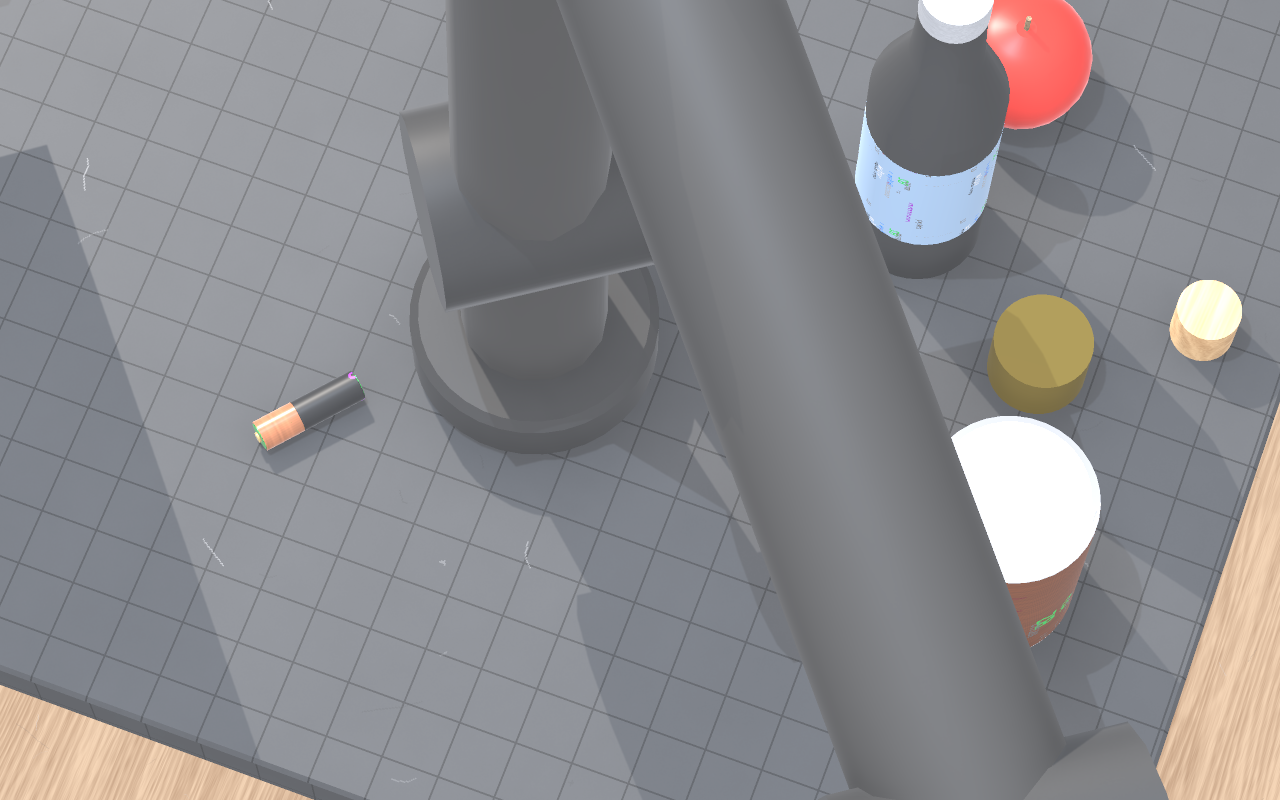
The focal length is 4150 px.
Say the depth of the cylinder @ <1040, 354>.
approximately 1.83 meters
Report the depth value at the battery @ <308, 410>.
approximately 1.84 meters
Depth reading at the point at <446, 323>?
approximately 1.83 meters
Is the point at <894, 705> nearer to the point the photo was taken from than the point at <579, 93>? Write 1 for yes and 0 for no.
1
Give an estimate of the distance between the battery @ <308, 410> and the bottle @ <932, 138>.
approximately 0.31 meters
What is the distance between the camera and the bottle @ <932, 138>?
approximately 1.75 meters
